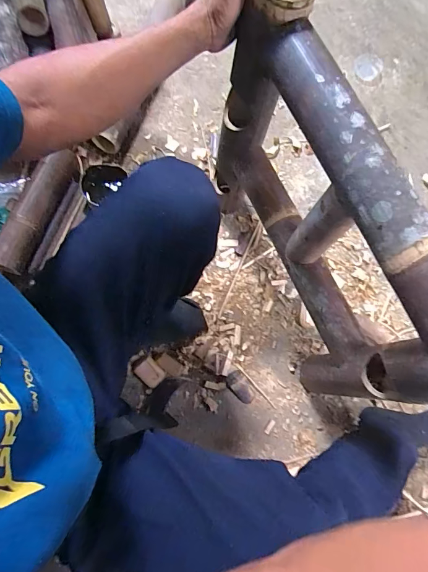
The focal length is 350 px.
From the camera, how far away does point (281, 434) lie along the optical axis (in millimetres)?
735

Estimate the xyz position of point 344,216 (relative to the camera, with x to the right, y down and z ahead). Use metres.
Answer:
(0.158, -0.084, 0.431)

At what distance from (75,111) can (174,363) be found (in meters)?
0.512

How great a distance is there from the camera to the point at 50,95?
38.1 cm

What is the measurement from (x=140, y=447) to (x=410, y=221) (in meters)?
0.422

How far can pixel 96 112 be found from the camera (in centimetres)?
41.2

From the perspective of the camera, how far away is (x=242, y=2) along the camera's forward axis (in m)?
0.408

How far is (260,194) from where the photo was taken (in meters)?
0.626

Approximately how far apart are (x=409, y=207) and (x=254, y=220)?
20.37 inches

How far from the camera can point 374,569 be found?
20.1cm

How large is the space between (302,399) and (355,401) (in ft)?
0.392

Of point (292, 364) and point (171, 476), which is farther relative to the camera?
point (292, 364)

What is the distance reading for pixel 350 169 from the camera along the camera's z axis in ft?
1.239

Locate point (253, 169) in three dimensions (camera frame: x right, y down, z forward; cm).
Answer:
(7.0, -20.4, 63.0)

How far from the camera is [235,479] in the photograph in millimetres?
452

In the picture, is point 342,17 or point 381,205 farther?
point 342,17

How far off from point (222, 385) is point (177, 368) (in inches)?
4.13

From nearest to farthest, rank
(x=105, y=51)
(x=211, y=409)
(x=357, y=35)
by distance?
(x=105, y=51)
(x=211, y=409)
(x=357, y=35)

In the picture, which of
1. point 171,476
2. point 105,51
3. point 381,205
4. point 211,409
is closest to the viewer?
point 381,205

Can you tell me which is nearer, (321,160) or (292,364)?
(321,160)

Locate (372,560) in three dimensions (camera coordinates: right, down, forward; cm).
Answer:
(9.5, 16.5, 20.6)

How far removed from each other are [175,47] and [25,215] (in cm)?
48.9

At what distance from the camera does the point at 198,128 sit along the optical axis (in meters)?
0.918
